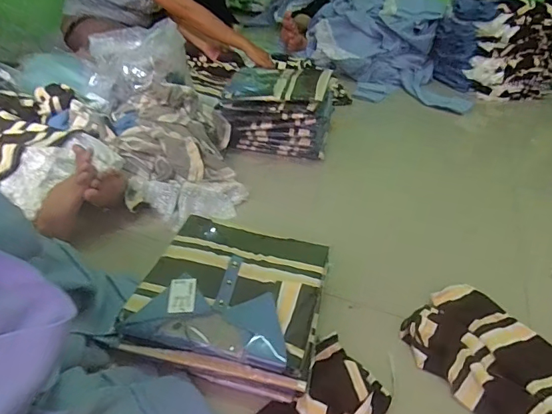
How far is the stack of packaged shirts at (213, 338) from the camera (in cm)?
71.8
